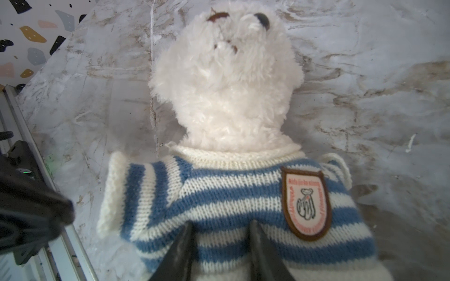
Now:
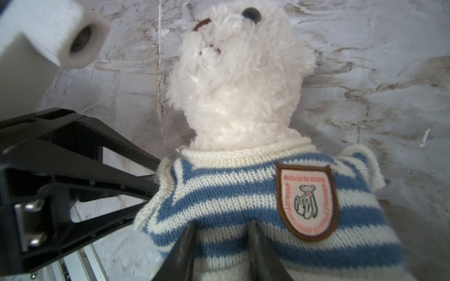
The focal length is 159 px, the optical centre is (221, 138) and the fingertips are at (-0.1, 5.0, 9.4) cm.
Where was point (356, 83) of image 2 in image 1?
[344, 90]
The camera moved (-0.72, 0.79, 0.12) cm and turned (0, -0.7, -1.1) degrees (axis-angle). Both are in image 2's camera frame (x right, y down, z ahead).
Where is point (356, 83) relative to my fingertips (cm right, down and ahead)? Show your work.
Same point in image 1: (344, 90)
Lens distortion: small
Corrected for the turn = (344, 90) rotated by (0, 0.7, 1.1) degrees = (348, 92)
Shift in y = 92 - 83 = 9 px, too small to triangulate
Depth ≈ 16.6 cm
Right of the camera ≈ 14.1 cm
Down from the camera ≈ -5.4 cm
Offset = (right, down, depth) - fingertips = (14.1, -5.4, 16.6) - (-0.1, 5.0, 9.4) = (14.2, -10.4, 7.2) cm
Between the fingers? no
